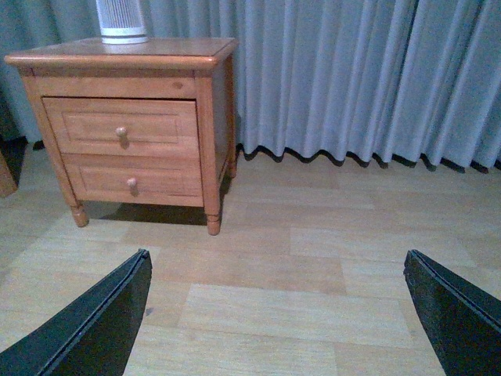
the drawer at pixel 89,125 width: 13 cm
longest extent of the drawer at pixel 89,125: 36 cm
